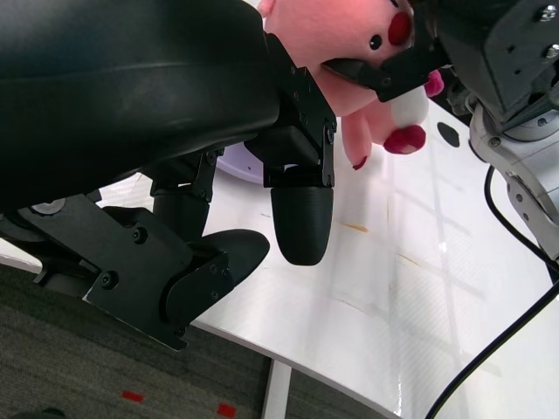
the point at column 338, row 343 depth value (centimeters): 30
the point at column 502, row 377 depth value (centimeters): 39
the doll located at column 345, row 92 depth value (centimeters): 24
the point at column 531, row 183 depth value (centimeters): 23
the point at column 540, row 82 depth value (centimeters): 20
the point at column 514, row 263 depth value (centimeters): 53
